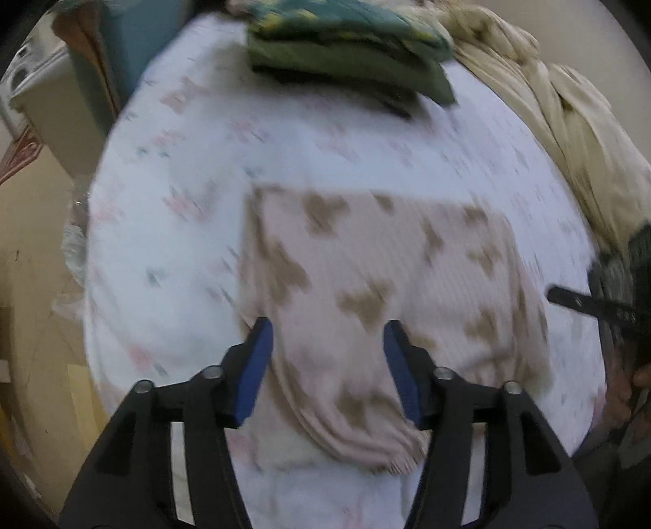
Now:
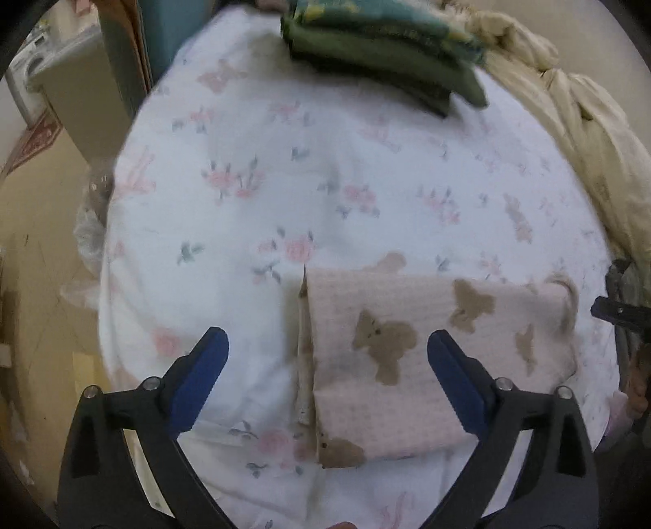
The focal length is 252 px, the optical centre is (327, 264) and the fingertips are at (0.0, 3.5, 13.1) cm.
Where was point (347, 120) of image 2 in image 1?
[305, 133]
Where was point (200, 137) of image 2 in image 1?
[163, 162]
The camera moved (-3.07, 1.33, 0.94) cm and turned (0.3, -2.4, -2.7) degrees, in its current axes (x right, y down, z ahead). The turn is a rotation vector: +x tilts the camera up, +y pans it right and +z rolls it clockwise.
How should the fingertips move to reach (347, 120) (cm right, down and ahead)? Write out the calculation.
Same point in image 1: (305, 133)
Lens distortion: too large to triangulate
Depth by eye ≈ 25.4 cm
Right of the camera ≈ 2.3 cm
Down from the camera ≈ -16.5 cm
From the fingertips = (right, down, depth) − fingertips = (2.3, -16.5, 25.4) − (0.0, 3.5, 13.1) = (2.3, -20.0, 12.3) cm
Would the fingertips close on that exact spot? no
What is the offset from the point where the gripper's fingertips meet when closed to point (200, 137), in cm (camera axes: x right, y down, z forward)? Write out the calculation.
Same point in image 1: (163, 162)
Lens distortion: large, but it mostly cancels out here
Without the rotation = (163, 162) rotated by (-0.3, 2.4, 2.7) degrees = (183, 159)
Parallax in y = 159 − 137 = 22 px
Pixels from centre = 159 − 264 = -105 px
Depth = (focal length × move down − pixels from centre × move ahead) / parallax = (252 × 1.33 − (-105) × 0.94) / 22 = (335.16 − (-98.7)) / 22 = 433.86 / 22 = 19.7 cm
Right of the camera ≈ -12.2 cm
Down from the camera ≈ -12.2 cm
From the fingertips = (right, down, depth) − fingertips = (-12.2, -12.2, 19.7) − (0.0, 3.5, 13.1) = (-12.2, -15.7, 6.6) cm
Would the fingertips close on that exact spot? no
